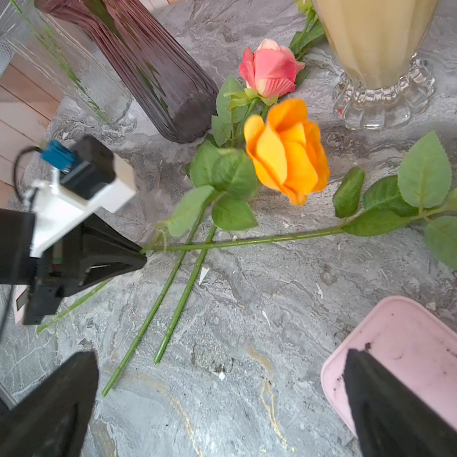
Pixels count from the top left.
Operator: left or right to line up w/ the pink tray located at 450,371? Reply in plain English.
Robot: In the photo, the pink tray located at 450,371 is found to the right of the gripper.
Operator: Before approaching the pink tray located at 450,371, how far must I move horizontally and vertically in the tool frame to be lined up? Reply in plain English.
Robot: Aligning the claw with the pink tray located at 450,371 in the tool frame takes 0.140 m right and 0.078 m down.
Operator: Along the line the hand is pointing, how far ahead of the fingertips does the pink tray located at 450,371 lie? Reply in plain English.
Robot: The remaining forward travel before the fingers are even with the pink tray located at 450,371 is 0.054 m.
